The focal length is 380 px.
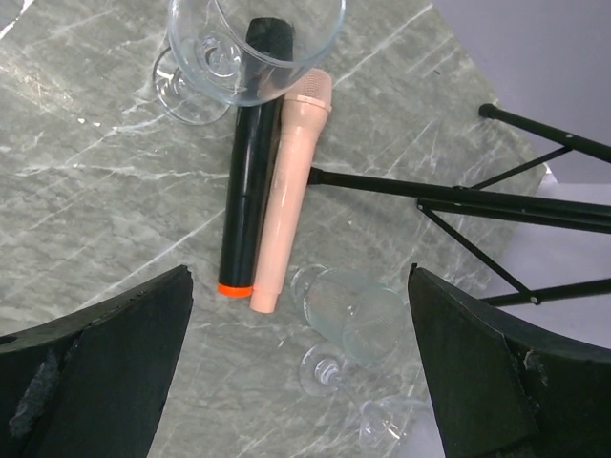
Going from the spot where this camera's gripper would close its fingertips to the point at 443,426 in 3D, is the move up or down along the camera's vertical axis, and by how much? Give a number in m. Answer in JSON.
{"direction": "down", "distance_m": 0.039}

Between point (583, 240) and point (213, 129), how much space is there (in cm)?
52.1

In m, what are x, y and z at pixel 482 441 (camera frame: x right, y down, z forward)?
(0.038, 0.047, 0.082)

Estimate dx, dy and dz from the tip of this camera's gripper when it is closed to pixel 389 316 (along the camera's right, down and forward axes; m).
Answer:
(0.073, 0.060, 0.181)

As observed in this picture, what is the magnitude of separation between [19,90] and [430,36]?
41.5cm

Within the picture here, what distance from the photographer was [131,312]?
99 mm

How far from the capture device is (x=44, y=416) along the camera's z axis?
69 millimetres

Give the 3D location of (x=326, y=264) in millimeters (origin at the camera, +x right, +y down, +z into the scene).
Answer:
(15, 42, 419)

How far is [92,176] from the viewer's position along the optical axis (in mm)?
302

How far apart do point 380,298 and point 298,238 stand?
0.117 meters

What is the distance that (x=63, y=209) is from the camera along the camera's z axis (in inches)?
11.66

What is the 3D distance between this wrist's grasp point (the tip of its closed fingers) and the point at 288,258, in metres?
0.218

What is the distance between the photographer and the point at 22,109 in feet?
0.905

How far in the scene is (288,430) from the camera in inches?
16.75

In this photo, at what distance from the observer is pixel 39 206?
289mm

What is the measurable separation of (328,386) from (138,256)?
264 mm

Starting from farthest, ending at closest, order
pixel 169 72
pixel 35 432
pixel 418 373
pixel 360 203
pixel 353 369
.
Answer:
pixel 418 373, pixel 353 369, pixel 360 203, pixel 169 72, pixel 35 432

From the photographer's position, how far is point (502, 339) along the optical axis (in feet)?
0.249

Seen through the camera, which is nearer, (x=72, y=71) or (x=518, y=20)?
(x=72, y=71)

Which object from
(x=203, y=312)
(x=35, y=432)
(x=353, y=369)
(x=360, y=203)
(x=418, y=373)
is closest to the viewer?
(x=35, y=432)

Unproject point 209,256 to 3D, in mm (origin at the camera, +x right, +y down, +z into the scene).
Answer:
(-98, 28, 357)

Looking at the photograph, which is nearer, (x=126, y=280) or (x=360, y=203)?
(x=126, y=280)

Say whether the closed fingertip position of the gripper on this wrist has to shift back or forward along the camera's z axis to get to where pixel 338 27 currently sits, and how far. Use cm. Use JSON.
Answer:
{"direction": "forward", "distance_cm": 1.9}

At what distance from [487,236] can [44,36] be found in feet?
1.803

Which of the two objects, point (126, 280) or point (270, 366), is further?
point (270, 366)

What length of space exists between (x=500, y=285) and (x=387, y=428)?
0.318 m

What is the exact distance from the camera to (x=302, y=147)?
34.5cm
